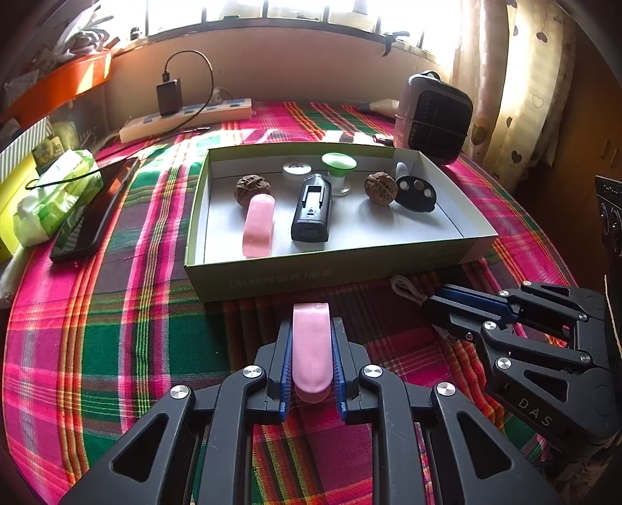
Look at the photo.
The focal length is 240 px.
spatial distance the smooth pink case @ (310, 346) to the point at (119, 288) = 5.7 in
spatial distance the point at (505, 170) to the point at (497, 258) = 31.3 in
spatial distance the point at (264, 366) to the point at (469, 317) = 4.3 in
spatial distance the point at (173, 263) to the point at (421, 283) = 7.2 in
